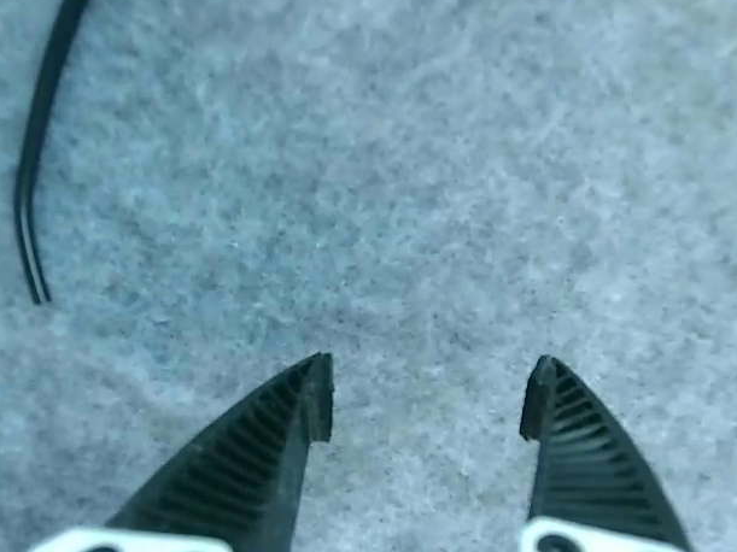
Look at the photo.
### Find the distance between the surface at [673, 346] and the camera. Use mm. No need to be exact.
135 mm

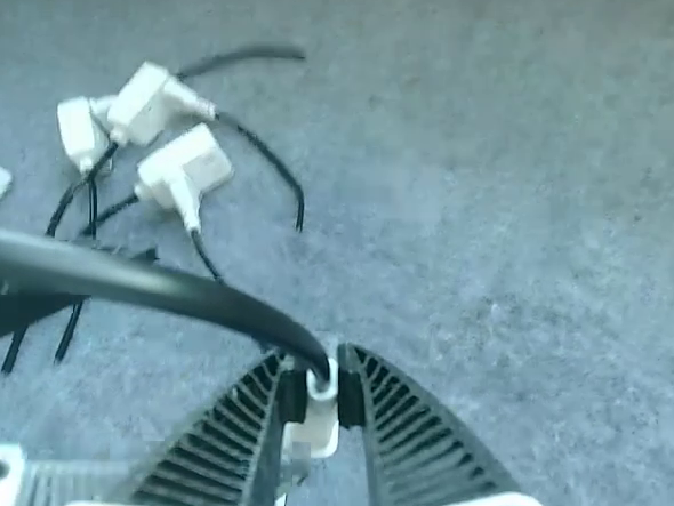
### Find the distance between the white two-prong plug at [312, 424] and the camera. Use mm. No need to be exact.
125 mm

